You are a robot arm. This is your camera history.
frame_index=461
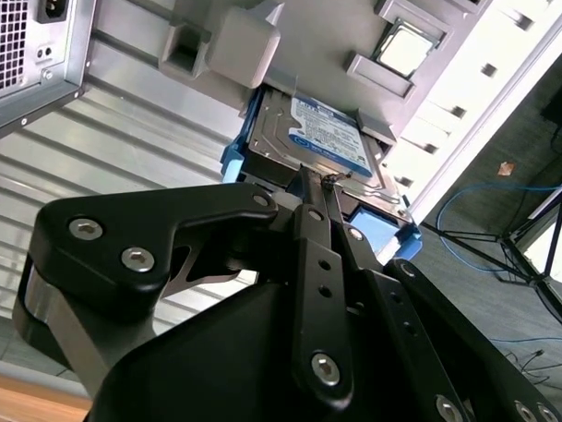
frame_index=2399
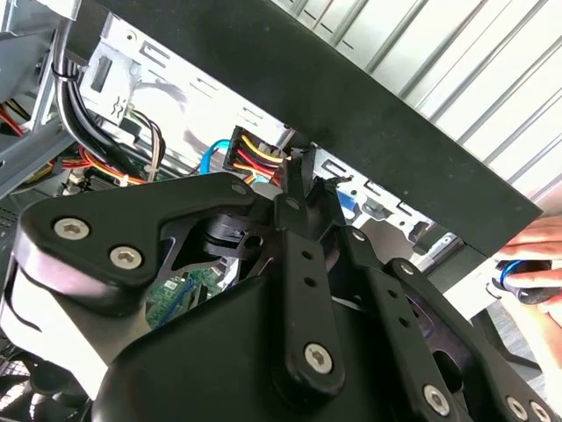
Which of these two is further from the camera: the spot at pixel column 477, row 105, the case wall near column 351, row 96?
the spot at pixel column 477, row 105

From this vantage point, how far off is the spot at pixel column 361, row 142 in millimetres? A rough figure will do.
155 mm

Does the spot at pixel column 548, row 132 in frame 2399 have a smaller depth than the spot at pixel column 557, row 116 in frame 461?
yes

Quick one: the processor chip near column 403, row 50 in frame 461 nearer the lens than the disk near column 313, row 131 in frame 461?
no

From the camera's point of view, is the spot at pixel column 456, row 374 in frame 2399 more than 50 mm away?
yes

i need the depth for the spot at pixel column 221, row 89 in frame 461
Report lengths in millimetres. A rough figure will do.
315 mm

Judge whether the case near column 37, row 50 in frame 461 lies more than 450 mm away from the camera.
no

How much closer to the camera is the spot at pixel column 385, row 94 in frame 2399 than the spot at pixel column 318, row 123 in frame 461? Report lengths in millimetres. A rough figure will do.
116 mm

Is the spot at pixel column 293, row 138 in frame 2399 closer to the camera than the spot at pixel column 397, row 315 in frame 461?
no

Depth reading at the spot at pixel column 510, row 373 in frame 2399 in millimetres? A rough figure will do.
89 mm

